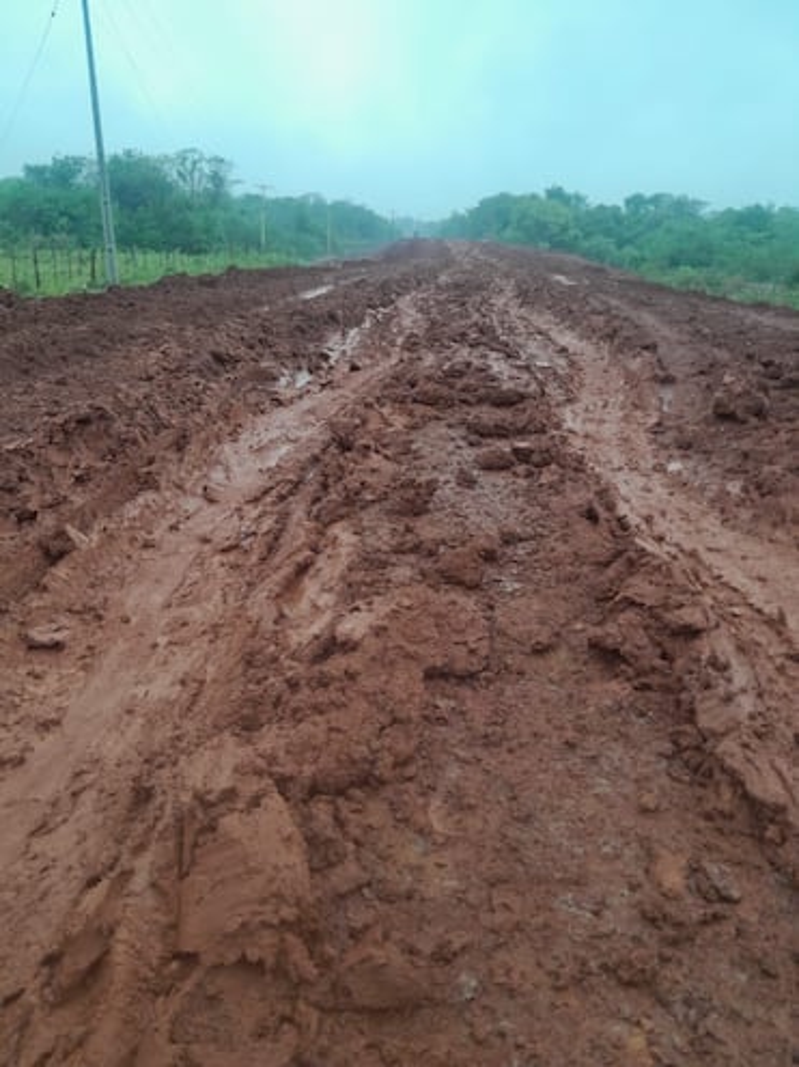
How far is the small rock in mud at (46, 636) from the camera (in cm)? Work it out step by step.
Endpoints: (24, 638), (68, 638)
True span ≈ 22.4 cm
Span in the image = 68 - 24 = 44 px
Focal length ≈ 740 px
Depth = focal length · true span / span in the image = 740 · 22.4 / 44 = 376.7 cm
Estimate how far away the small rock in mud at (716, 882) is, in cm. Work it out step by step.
Endpoints: (694, 883), (738, 883)
True span ≈ 14.2 cm
Span in the image = 738 - 694 = 44 px
Depth = focal length · true span / span in the image = 740 · 14.2 / 44 = 238.8 cm
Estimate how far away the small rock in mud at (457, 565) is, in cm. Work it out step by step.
Endpoints: (435, 567), (485, 567)
True span ≈ 27.8 cm
Span in the image = 485 - 435 = 50 px
Depth = focal length · true span / span in the image = 740 · 27.8 / 50 = 411.4 cm
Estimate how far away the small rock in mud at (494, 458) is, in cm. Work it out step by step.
Endpoints: (474, 460), (515, 460)
True span ≈ 30.8 cm
Span in the image = 515 - 474 = 41 px
Depth = focal length · true span / span in the image = 740 · 30.8 / 41 = 555.9 cm
